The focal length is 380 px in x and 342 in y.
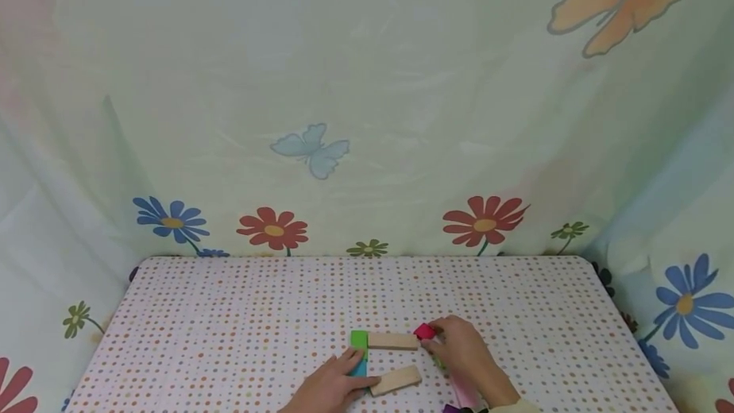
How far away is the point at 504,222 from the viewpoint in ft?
2.525

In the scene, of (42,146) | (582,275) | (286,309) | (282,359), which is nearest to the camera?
(42,146)

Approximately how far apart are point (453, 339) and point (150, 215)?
2.103 ft

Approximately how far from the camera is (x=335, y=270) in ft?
2.732

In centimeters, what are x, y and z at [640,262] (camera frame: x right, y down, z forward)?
(52.6, 12.3, 78.2)

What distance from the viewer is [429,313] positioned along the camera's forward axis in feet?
2.450

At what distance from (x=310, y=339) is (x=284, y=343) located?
1.96 inches

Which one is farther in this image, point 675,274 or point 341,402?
point 675,274

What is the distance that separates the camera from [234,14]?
44.2 cm

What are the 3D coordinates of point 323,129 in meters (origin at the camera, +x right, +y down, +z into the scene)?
(-0.068, -0.132, 0.587)

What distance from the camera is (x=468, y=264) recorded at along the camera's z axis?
0.848 meters

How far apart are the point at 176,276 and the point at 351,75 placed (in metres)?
0.622

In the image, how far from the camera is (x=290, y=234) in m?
0.788

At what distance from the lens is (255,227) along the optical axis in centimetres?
76.7

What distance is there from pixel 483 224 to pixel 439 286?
16.9 cm

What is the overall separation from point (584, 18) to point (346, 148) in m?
0.348

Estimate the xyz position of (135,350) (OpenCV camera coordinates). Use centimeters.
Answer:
(-44.4, 30.6, 66.5)

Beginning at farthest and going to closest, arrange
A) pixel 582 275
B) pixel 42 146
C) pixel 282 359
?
pixel 582 275 → pixel 282 359 → pixel 42 146

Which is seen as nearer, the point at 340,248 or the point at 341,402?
the point at 341,402

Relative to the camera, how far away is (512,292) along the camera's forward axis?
79.4 cm

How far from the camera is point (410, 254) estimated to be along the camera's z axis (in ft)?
2.849

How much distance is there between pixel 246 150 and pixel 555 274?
68.6 centimetres

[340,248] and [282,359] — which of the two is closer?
[282,359]
